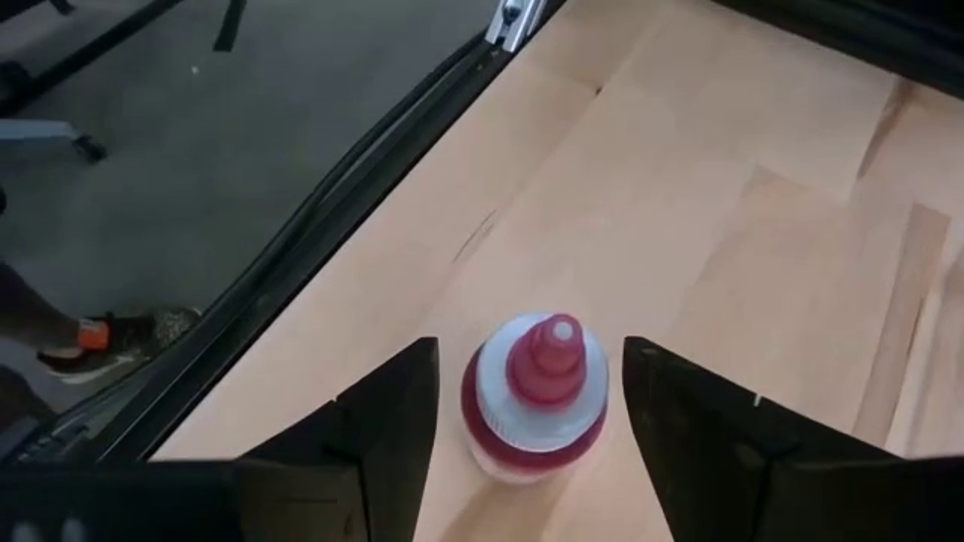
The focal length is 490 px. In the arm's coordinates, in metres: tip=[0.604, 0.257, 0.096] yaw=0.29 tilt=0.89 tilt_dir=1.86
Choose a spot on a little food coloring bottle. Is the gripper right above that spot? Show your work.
Little food coloring bottle: at (530, 399)
Going straight down, the gripper lands at: (537, 354)
Error right in the picture: about -0.003 m
Error up in the picture: about -0.014 m
Picture right, in the arm's axes = (cos(yaw), sin(yaw)) = (cos(0.29), sin(0.29)) = (0.958, 0.286)
Picture up, in the arm's axes = (-sin(yaw), cos(yaw)) = (-0.286, 0.958)
Move = error right * picture right + error up * picture up = -0.003 * (0.958, 0.286) + (-0.014) * (-0.286, 0.958) = (0.001, -0.014) m
Target = tip + move = (0.604, 0.257) + (0.001, -0.014) = (0.605, 0.243) m
Length of the move = sqrt(0.001^2 + (-0.014)^2) = 0.014 m
Lined up (within 0.02 m)? 0.014 < 0.02, so yes
